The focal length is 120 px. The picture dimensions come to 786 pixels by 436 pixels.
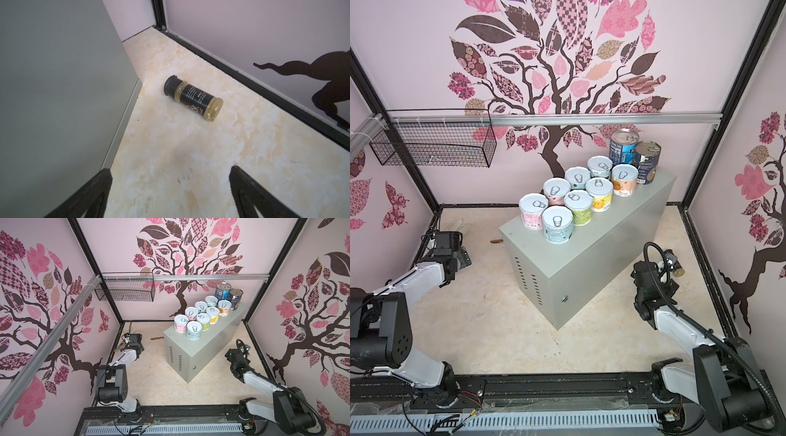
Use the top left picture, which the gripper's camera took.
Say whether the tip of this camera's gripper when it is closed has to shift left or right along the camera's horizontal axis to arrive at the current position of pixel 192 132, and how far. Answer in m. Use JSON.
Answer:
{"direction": "right", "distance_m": 0.040}

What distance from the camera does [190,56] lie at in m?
0.321

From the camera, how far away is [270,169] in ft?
0.551

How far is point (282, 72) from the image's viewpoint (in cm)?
25.0

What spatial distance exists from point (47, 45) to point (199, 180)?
224 mm

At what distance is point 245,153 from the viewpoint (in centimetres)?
18.3

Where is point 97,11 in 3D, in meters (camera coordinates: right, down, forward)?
(-0.094, -0.112, 0.159)

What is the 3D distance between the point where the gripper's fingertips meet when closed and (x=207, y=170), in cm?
10.9

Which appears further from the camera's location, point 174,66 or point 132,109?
point 174,66

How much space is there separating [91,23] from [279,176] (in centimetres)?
30.4

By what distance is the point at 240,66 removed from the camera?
12.60 inches

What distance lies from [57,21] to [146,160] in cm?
19.3

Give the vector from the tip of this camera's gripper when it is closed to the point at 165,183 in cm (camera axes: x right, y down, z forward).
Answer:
(-0.6, 5.9, 8.4)

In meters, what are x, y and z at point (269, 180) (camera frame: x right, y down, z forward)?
(0.132, 0.095, 0.162)

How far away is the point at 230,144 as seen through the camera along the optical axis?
0.632 feet

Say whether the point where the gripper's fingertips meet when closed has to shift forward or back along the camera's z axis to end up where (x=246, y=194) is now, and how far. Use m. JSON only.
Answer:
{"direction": "back", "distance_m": 0.018}

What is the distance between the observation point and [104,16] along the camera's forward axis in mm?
171

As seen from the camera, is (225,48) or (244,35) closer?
(244,35)

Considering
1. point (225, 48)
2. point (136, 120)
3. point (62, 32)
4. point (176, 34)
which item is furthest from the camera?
point (176, 34)

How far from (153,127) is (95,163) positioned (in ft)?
0.326

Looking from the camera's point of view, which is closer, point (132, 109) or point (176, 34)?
point (132, 109)

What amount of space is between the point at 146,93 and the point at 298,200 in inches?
10.91

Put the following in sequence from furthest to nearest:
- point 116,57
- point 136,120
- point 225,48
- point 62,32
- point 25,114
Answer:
point 225,48, point 136,120, point 116,57, point 62,32, point 25,114

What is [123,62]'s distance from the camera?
0.220 m

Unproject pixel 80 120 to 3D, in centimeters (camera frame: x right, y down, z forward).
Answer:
(-10.7, 1.9, 14.7)

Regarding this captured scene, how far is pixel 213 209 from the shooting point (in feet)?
0.509

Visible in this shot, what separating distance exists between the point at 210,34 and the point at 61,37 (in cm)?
33.8
